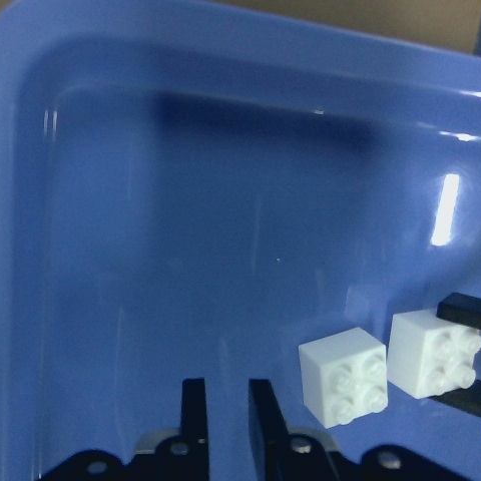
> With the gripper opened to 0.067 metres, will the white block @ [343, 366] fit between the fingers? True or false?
True
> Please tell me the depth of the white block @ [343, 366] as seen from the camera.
Maybe 19.5 centimetres.
